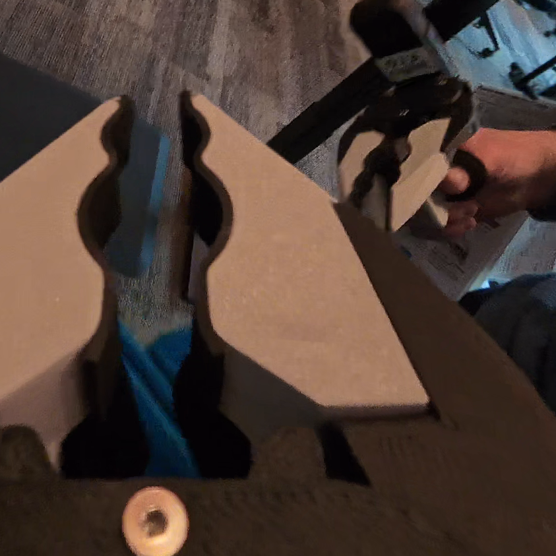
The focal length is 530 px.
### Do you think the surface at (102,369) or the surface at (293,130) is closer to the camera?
The surface at (102,369).

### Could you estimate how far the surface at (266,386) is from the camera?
About 2.8 inches.

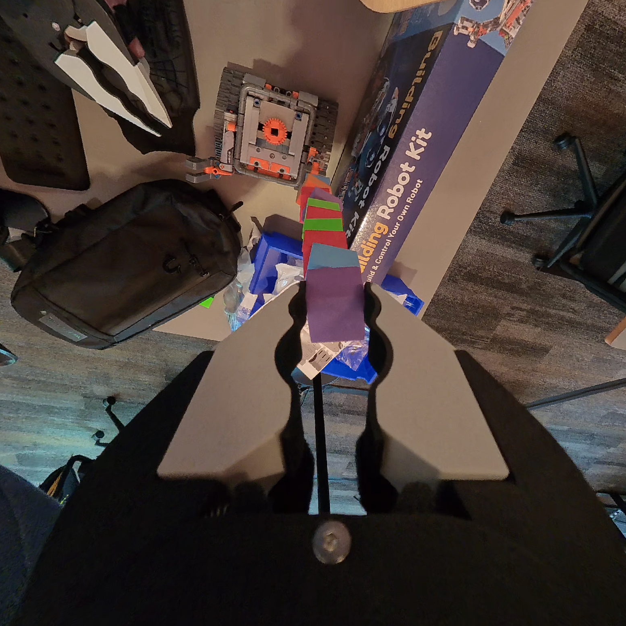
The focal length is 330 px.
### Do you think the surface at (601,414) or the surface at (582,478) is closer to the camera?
The surface at (582,478).

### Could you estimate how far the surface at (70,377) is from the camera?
About 86.1 inches.

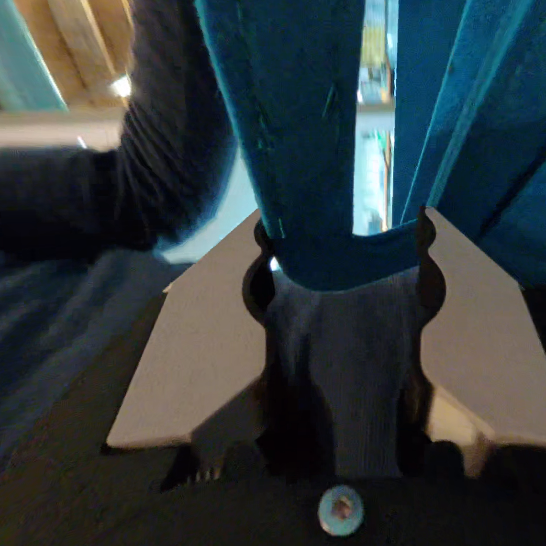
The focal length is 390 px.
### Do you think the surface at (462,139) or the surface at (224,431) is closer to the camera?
The surface at (224,431).

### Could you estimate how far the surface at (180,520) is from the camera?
About 2.1 inches.

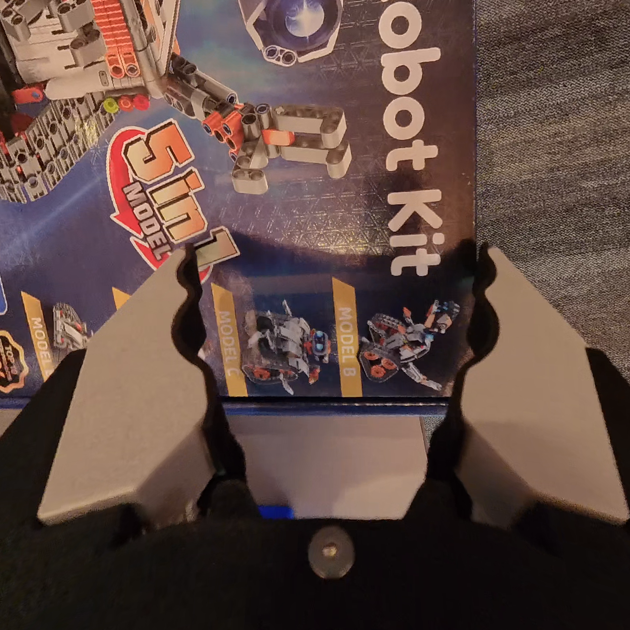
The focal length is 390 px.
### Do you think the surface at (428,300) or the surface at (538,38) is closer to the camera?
The surface at (428,300).

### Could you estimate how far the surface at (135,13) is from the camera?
About 5.0 inches.

